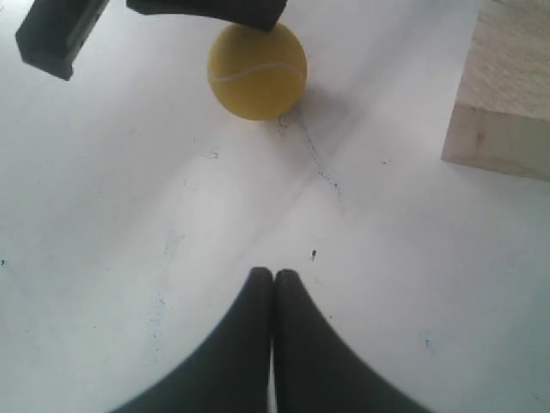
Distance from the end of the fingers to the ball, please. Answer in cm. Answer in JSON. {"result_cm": 14.3}
